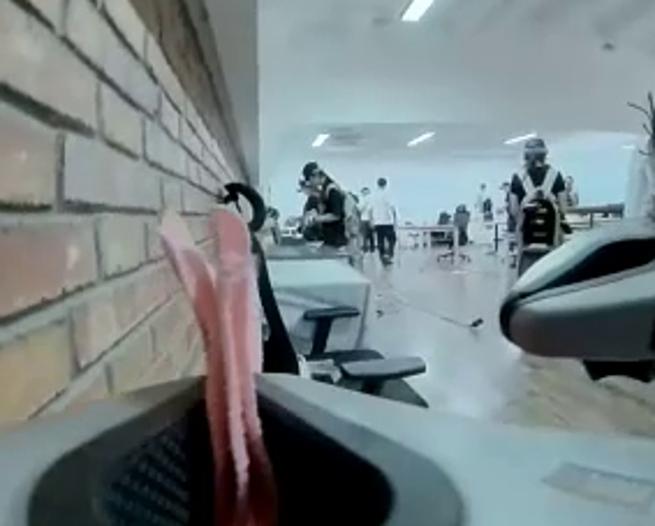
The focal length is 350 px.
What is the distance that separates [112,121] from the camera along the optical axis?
252 millimetres

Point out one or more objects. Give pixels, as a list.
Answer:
- cloth (216,313)

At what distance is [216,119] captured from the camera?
100.0 cm

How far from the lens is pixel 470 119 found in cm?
381.5

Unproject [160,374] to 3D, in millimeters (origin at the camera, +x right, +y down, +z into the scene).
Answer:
(-201, 147, 403)

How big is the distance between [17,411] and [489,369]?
2.830 metres

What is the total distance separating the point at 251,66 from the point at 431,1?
2907 millimetres

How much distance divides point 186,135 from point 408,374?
2.804 ft

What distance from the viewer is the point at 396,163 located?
4.593m

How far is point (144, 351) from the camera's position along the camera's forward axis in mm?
345

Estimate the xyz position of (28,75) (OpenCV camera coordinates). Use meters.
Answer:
(-0.163, -0.105, 0.130)

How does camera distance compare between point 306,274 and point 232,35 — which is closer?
point 232,35

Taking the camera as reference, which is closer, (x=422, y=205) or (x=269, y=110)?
(x=269, y=110)

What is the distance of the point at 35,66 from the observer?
0.442 ft

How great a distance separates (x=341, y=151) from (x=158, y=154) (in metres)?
4.178

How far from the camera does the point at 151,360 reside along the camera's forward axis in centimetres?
36.9

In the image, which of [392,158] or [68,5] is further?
[392,158]

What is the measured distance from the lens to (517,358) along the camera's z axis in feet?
8.694
